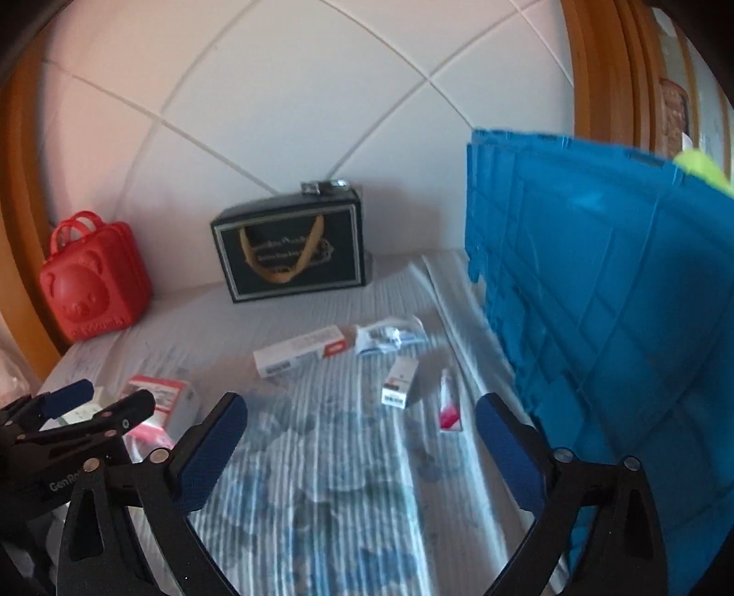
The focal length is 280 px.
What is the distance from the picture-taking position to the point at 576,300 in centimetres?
14.8

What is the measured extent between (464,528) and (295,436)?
211 mm

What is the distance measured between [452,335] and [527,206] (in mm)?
246

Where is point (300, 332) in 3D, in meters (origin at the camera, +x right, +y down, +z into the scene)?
(-0.099, 0.032, 0.455)

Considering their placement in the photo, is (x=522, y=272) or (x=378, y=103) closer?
(x=522, y=272)

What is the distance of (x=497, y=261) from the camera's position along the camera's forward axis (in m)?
0.296

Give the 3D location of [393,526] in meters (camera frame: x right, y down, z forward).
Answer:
(0.031, 0.200, 0.208)

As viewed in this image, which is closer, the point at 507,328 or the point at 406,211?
the point at 507,328

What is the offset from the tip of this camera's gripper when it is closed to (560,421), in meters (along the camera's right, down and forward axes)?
(0.143, 0.042, 0.026)

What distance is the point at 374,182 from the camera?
569 millimetres

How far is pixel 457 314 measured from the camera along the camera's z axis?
17.80 inches

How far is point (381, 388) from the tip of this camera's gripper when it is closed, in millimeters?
232

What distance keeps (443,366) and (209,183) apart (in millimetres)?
577

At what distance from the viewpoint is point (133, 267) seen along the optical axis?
1.539ft

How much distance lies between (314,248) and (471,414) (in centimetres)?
36.0

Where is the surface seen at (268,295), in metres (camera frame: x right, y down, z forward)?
(-0.184, -0.034, 0.538)

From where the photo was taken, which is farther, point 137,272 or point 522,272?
point 137,272

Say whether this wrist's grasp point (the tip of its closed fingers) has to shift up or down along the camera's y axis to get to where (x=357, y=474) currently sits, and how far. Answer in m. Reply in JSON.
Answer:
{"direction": "down", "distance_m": 0.131}

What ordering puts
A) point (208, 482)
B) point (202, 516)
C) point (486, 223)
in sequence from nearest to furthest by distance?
point (208, 482) < point (202, 516) < point (486, 223)

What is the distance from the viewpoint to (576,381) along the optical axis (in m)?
0.142

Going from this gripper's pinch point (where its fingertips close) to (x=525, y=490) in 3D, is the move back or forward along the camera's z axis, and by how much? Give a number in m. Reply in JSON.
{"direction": "back", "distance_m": 0.067}

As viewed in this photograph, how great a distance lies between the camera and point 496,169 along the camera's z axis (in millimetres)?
266

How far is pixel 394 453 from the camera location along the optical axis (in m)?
0.275

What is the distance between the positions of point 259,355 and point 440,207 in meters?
0.518

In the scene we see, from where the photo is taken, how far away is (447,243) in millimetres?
682

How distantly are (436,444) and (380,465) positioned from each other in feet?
0.213

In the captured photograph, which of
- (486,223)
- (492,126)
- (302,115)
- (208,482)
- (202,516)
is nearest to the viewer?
(208,482)
